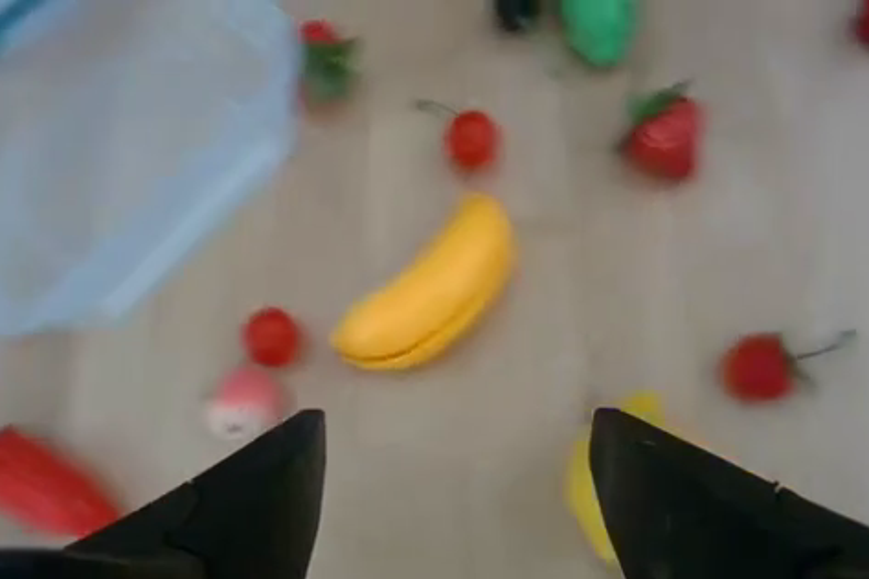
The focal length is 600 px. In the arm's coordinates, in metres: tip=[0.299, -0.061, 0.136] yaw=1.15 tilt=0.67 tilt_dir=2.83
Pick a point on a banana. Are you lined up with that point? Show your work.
Banana: pixel (428, 289)
Spot straight below the gripper: (448, 491)
Error right in the picture: about -0.005 m
Error up in the picture: about 0.075 m
Picture right, in the arm's axes = (cos(yaw), sin(yaw)) = (cos(1.15), sin(1.15)) = (0.408, 0.913)
Picture up, in the arm's axes = (-sin(yaw), cos(yaw)) = (-0.913, 0.408)
Move = error right * picture right + error up * picture up = -0.005 * (0.408, 0.913) + 0.075 * (-0.913, 0.408) = (-0.071, 0.026) m
Target = tip + move = (0.299, -0.061) + (-0.071, 0.026) = (0.228, -0.035) m
Distance to move = sqrt((-0.071)^2 + 0.026^2) = 0.076 m
Lined up (within 0.02 m)? 0.076 >= 0.02, so no
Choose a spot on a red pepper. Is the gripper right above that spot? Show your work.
Red pepper: pixel (35, 482)
Spot straight below the gripper: (448, 491)
Error right in the picture: about -0.168 m
Error up in the picture: about 0.004 m
Picture right, in the arm's axes = (cos(yaw), sin(yaw)) = (cos(1.15), sin(1.15)) = (0.408, 0.913)
Picture up, in the arm's axes = (-sin(yaw), cos(yaw)) = (-0.913, 0.408)
Move = error right * picture right + error up * picture up = -0.168 * (0.408, 0.913) + 0.004 * (-0.913, 0.408) = (-0.072, -0.152) m
Target = tip + move = (0.299, -0.061) + (-0.072, -0.152) = (0.227, -0.213) m
Distance to move = sqrt((-0.072)^2 + (-0.152)^2) = 0.168 m
Lined up (within 0.02 m)? 0.168 >= 0.02, so no
